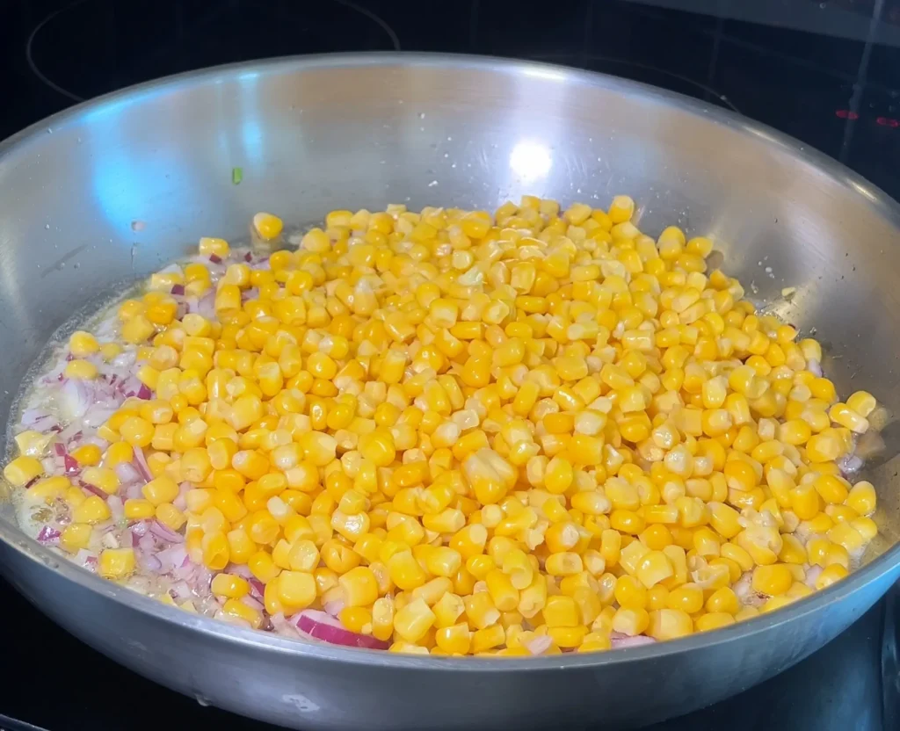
Measured along its longest side, the diced red onion near x=332, y=630 is about 2.5 cm.
